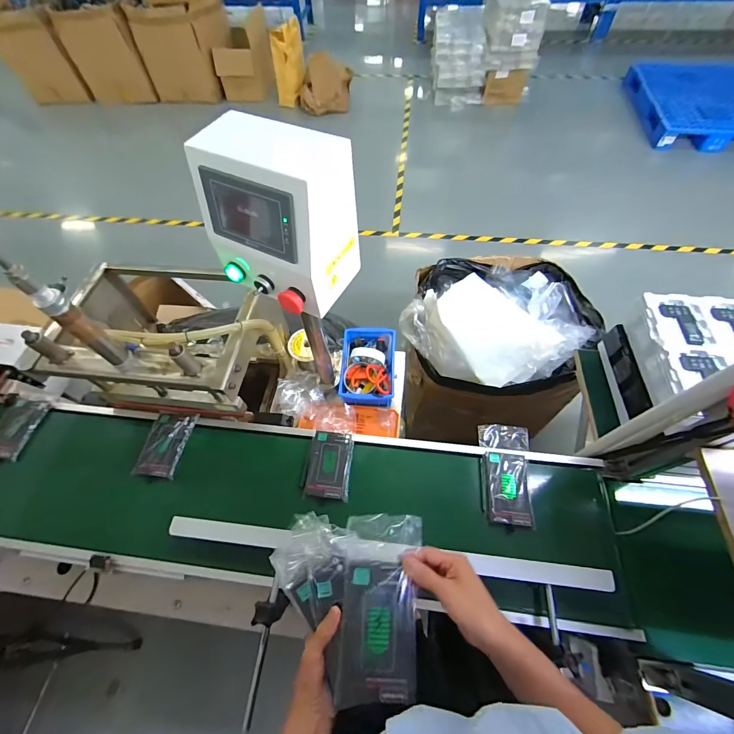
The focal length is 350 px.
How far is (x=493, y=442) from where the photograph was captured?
73.1 centimetres

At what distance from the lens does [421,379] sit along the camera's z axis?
3.734 feet

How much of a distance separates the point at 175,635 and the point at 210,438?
96.0 centimetres

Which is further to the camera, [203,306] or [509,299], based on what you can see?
[203,306]

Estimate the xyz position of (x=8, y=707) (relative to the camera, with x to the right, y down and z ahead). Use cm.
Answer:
(-109.3, 104.0, 106.7)

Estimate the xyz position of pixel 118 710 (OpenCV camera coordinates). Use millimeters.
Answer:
(-792, 1093, 1112)

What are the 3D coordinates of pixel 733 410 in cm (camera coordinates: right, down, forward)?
(51.7, 6.2, 49.4)

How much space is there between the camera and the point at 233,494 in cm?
76.1

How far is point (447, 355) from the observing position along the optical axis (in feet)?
3.600

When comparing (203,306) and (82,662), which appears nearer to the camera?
(82,662)

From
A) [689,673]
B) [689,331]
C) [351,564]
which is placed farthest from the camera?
[689,331]

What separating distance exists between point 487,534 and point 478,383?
482mm

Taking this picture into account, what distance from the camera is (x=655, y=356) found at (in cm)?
67.8

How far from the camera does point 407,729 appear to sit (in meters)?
0.336

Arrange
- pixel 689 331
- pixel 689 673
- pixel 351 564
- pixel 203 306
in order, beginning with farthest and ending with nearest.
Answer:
pixel 203 306
pixel 689 331
pixel 689 673
pixel 351 564

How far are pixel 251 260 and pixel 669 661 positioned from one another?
0.982 meters

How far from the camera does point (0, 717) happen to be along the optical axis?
1.048m

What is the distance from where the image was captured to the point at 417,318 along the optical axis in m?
1.087

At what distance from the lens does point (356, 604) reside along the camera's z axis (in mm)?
418

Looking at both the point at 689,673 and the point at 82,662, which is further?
the point at 82,662

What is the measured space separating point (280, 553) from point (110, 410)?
58.7 centimetres

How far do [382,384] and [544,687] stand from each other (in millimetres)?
586

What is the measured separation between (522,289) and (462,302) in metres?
0.312
